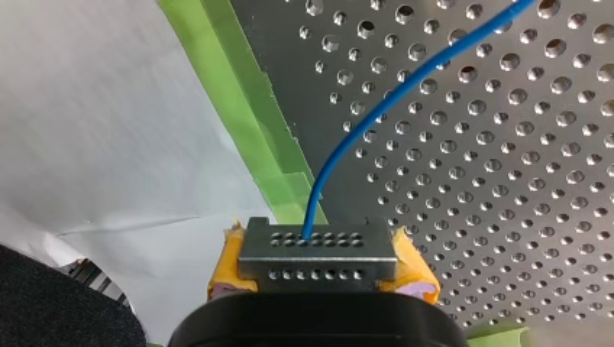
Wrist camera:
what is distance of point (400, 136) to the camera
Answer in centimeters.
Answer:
25.7 cm.
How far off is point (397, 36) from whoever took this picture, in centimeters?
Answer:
22.1 cm.
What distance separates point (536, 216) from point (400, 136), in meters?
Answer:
0.100 m.
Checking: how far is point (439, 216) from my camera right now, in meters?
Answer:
0.289 m.
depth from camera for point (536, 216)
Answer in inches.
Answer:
10.7 in.
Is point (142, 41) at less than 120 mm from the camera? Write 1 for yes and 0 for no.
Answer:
0
